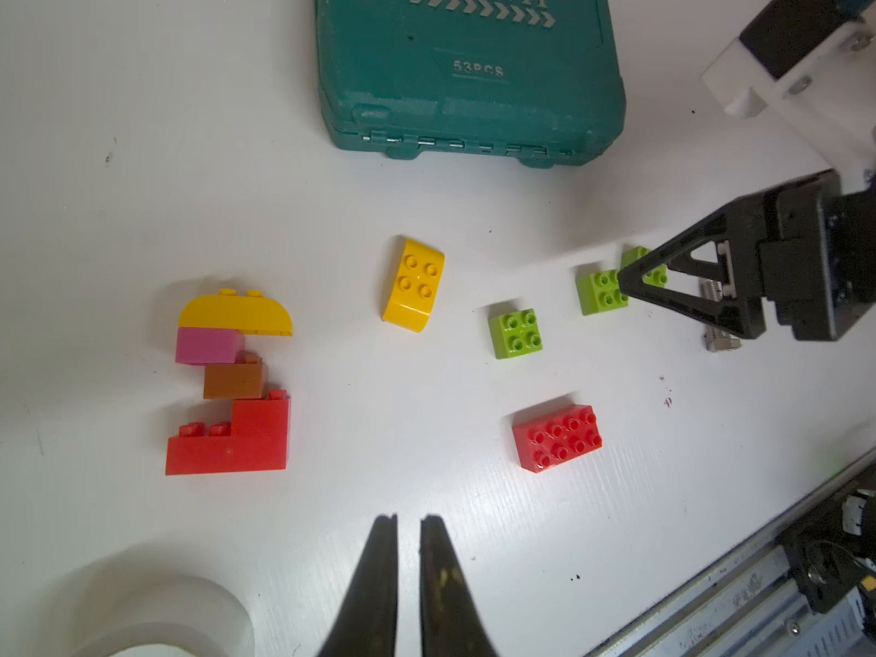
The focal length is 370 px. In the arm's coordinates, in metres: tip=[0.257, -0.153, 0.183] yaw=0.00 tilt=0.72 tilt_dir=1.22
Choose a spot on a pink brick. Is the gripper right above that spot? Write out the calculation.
Pink brick: pixel (205, 345)
Spot straight below the gripper: (341, 455)
Error right in the picture ≈ -0.084 m
Error up in the picture ≈ 0.064 m
Picture right, in the arm's axes = (cos(yaw), sin(yaw)) = (cos(0.00), sin(0.00)) = (1.000, 0.000)
Picture up, in the arm's axes = (-sin(yaw), cos(yaw)) = (0.000, 1.000)
Move = error right × picture right + error up × picture up = -0.084 × (1.000, 0.000) + 0.064 × (0.000, 1.000) = (-0.084, 0.064) m
New position = tip + move = (0.257, -0.153) + (-0.084, 0.064) = (0.173, -0.089) m
Length of the move = √((-0.084)² + 0.064²) = 0.106 m
Lined up (within 0.02 m)? 0.106 ≥ 0.02, so no
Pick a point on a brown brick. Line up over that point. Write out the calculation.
Brown brick: pixel (230, 381)
Spot straight below the gripper: (341, 455)
Error right in the picture ≈ -0.069 m
Error up in the picture ≈ 0.045 m
Picture right, in the arm's axes = (cos(yaw), sin(yaw)) = (cos(0.00), sin(0.00)) = (1.000, 0.000)
Picture up, in the arm's axes = (-sin(yaw), cos(yaw)) = (0.000, 1.000)
Move = error right × picture right + error up × picture up = -0.069 × (1.000, 0.000) + 0.045 × (0.000, 1.000) = (-0.069, 0.045) m
New position = tip + move = (0.257, -0.153) + (-0.069, 0.045) = (0.188, -0.108) m
Length of the move = √((-0.069)² + 0.045²) = 0.082 m
Lined up before the move (within 0.02 m)? 0.082 ≥ 0.02, so no
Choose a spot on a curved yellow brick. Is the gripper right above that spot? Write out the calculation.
Curved yellow brick: pixel (252, 313)
Spot straight below the gripper: (341, 455)
Error right in the picture ≈ -0.060 m
Error up in the picture ≈ 0.084 m
Picture right, in the arm's axes = (cos(yaw), sin(yaw)) = (cos(0.00), sin(0.00)) = (1.000, 0.000)
Picture up, in the arm's axes = (-sin(yaw), cos(yaw)) = (0.000, 1.000)
Move = error right × picture right + error up × picture up = -0.060 × (1.000, 0.000) + 0.084 × (0.000, 1.000) = (-0.060, 0.084) m
New position = tip + move = (0.257, -0.153) + (-0.060, 0.084) = (0.197, -0.069) m
Length of the move = √((-0.060)² + 0.084²) = 0.103 m
Lined up (within 0.02 m)? 0.103 ≥ 0.02, so no
